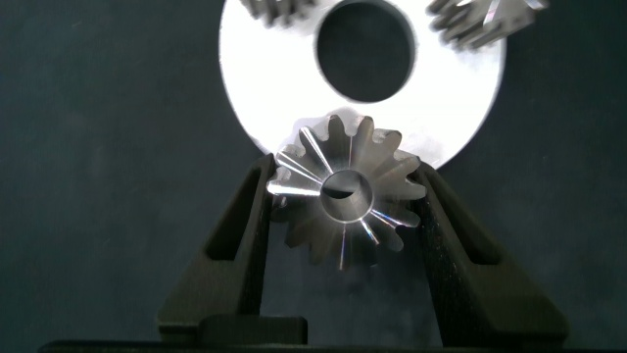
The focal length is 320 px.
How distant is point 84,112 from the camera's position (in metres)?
0.16

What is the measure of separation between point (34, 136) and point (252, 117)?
112 mm

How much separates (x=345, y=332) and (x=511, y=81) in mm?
167

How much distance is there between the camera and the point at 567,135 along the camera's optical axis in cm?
17.6

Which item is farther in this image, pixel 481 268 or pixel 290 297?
pixel 290 297

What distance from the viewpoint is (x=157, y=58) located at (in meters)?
0.16

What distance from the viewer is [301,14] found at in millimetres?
153

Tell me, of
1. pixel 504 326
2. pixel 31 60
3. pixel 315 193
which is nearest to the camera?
pixel 504 326

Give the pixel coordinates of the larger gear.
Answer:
(342, 191)

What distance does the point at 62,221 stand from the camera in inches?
6.45

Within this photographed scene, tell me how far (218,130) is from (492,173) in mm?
150

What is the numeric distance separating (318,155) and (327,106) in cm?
6.4

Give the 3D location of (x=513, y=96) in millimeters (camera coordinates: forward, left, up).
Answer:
(171, -109, 43)

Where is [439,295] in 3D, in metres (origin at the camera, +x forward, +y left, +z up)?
(0.090, -0.036, -0.034)

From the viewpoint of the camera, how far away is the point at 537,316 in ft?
0.22

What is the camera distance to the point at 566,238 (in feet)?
0.60

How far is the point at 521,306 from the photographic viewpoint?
69 mm

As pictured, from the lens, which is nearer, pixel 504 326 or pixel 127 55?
pixel 504 326
